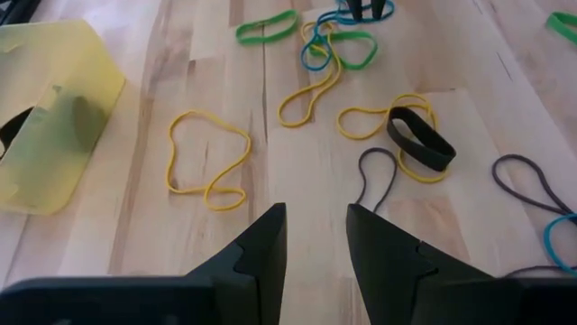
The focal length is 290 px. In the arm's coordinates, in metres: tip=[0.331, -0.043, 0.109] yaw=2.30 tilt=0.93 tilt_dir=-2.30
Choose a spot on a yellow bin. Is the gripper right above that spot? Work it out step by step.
Yellow bin: pixel (60, 75)
Going straight down, the gripper lands at: (330, 277)
Offset right in the image ≈ -0.221 m
Offset up in the image ≈ 0.163 m
Image right, in the arm's axes = (cos(yaw), sin(yaw)) = (cos(2.30), sin(2.30)) = (-0.666, 0.746)
Image up, in the arm's axes = (-sin(yaw), cos(yaw)) = (-0.746, -0.666)
Move = offset right × image right + offset up × image up = -0.221 × (-0.666, 0.746) + 0.163 × (-0.746, -0.666) = (0.026, -0.273) m
Target = tip + move = (0.331, -0.043) + (0.026, -0.273) = (0.357, -0.316) m
Distance to move = √(0.026² + (-0.273)²) = 0.274 m
Lined up (within 0.02 m)? 0.274 ≥ 0.02, so no
